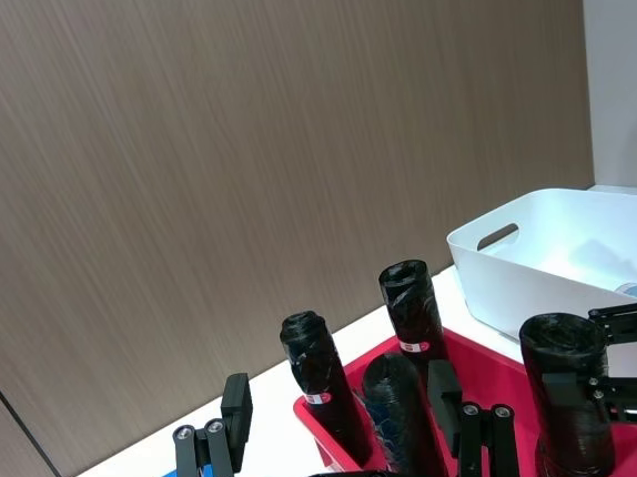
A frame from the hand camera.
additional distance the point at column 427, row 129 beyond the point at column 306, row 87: 3.7 inches
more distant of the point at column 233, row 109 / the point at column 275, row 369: The point at column 275, row 369
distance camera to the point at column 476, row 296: 21.2 inches
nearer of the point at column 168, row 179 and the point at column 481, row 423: The point at column 481, row 423
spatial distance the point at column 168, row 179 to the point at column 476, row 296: 15.7 inches
